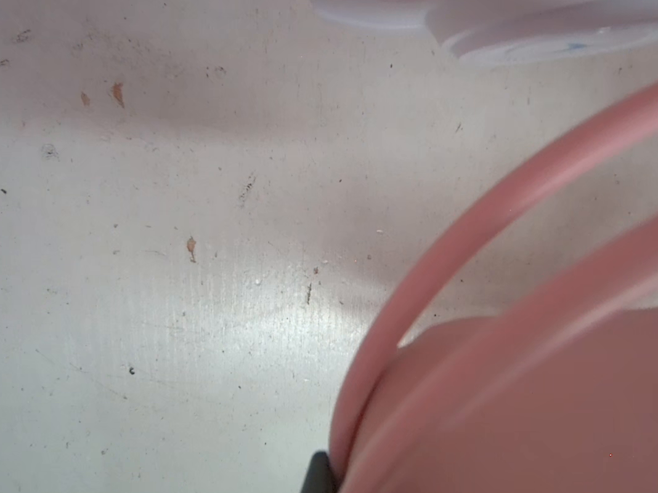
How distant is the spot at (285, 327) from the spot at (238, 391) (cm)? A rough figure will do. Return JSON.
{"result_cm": 4}
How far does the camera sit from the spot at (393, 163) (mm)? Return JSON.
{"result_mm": 182}
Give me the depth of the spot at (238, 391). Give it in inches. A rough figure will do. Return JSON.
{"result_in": 8}
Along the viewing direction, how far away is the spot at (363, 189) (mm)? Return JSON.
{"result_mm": 184}
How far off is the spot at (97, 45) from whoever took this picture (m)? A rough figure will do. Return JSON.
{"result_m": 0.16}
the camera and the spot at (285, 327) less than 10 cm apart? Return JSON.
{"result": false}
